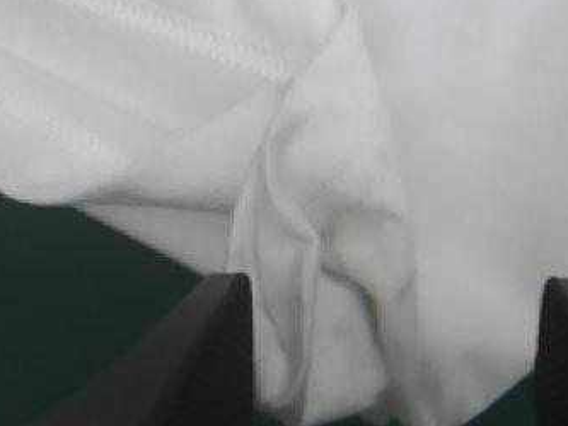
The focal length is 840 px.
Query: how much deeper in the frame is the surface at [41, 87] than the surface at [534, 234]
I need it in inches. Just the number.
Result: 1.1
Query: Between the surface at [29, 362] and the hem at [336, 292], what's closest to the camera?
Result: hem at [336, 292]
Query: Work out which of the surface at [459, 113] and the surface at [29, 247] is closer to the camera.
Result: surface at [459, 113]
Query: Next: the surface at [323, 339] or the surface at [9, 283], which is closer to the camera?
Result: surface at [323, 339]
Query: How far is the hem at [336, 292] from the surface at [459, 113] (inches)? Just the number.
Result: 1.6
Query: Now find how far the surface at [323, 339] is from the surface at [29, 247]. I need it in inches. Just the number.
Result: 3.0
